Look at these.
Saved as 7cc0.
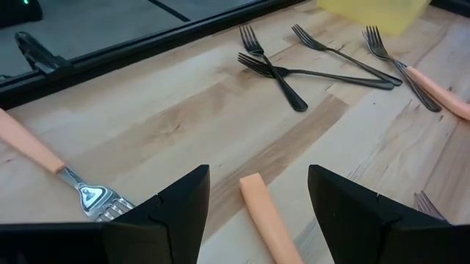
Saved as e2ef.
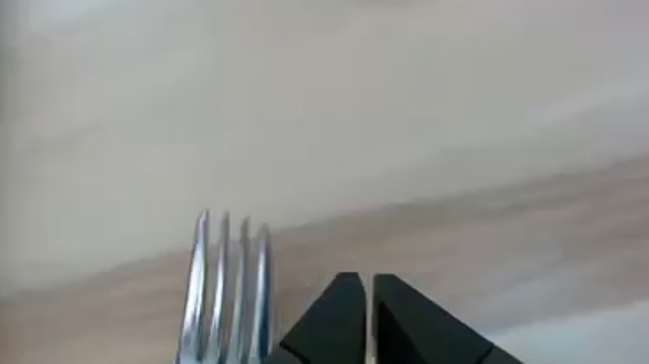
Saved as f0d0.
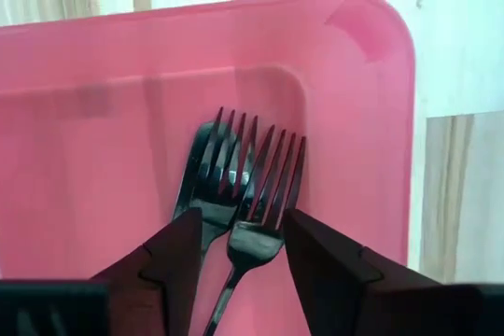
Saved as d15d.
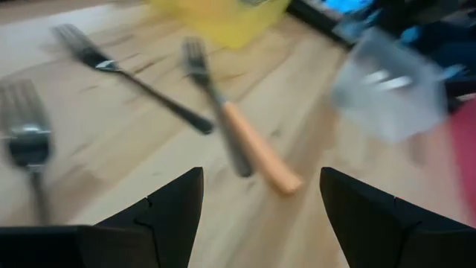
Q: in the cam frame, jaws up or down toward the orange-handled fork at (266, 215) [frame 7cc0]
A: Move down in the image.
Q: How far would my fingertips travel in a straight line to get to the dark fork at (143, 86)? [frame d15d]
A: Close to 17.6 cm.
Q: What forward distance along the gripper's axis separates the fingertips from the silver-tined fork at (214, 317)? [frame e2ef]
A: Something like 2.2 cm.
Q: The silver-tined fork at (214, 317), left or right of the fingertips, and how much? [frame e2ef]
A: I'd say 3.4 cm to the left.
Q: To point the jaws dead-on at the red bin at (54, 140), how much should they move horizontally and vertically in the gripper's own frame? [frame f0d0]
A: I'd say 8.8 cm to the left and 1.8 cm up.
